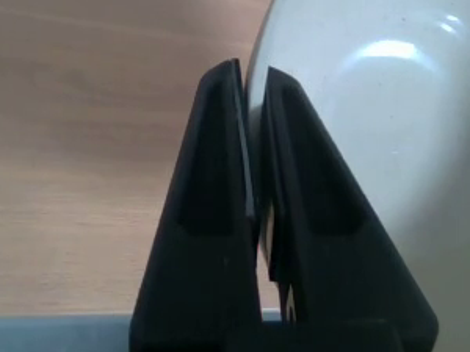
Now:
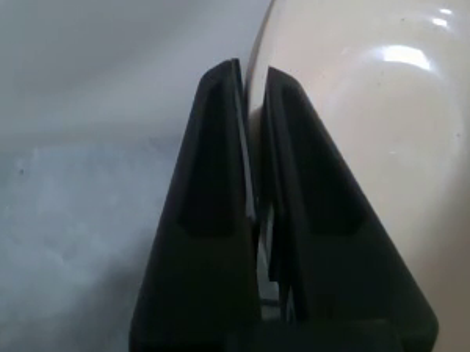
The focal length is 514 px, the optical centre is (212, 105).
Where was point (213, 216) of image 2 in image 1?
on the gripper
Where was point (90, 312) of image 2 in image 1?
out of view
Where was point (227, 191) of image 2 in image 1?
on the gripper
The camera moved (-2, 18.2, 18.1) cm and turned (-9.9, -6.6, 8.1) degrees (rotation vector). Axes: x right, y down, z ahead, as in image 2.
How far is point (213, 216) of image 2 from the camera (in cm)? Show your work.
In image 1: it moves with the camera, so can't triangulate
Depth by eye ~ 7.5 cm
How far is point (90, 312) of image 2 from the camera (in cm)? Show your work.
In image 1: out of view, so can't triangulate
Depth by eye ~ 67.3 cm
